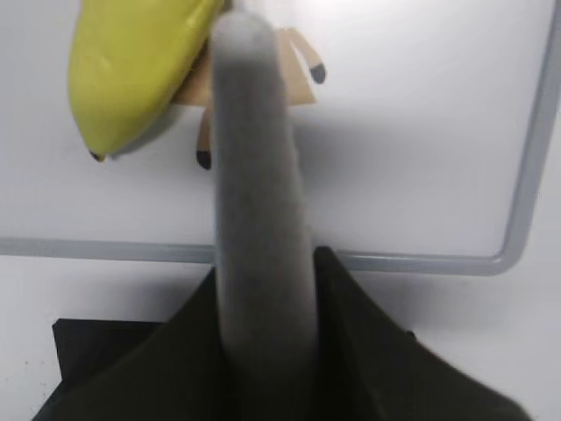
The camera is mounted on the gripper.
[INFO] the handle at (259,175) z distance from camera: 9.4 cm
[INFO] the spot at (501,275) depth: 16.8 cm
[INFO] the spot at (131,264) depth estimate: 18.4 cm
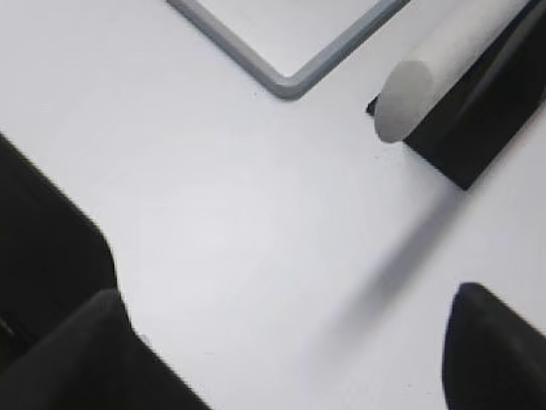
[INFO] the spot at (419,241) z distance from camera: 35.6 cm
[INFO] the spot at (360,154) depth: 37.5 cm
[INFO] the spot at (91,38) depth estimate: 38.8 cm
